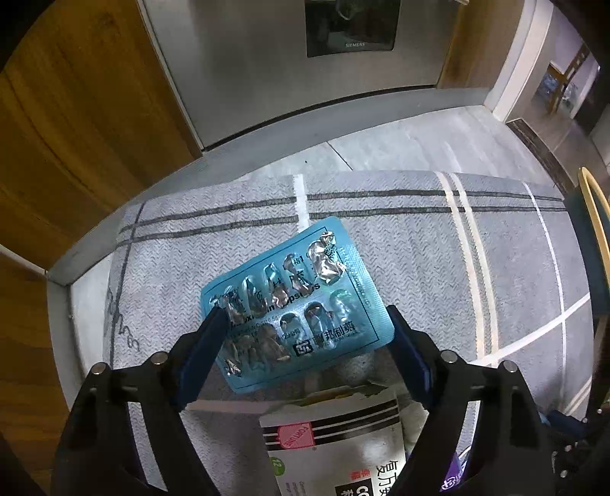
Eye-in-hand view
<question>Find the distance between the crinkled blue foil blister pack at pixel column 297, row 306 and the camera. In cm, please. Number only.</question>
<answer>10.3</answer>
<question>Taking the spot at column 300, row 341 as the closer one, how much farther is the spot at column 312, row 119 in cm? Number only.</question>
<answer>31.4</answer>
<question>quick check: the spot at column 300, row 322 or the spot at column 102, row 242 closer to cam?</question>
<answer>spot at column 300, row 322</answer>
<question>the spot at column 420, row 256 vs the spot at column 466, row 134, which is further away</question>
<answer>spot at column 466, row 134</answer>
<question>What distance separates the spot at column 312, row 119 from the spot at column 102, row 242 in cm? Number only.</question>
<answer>50.1</answer>
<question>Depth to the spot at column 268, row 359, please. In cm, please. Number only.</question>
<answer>10.1</answer>
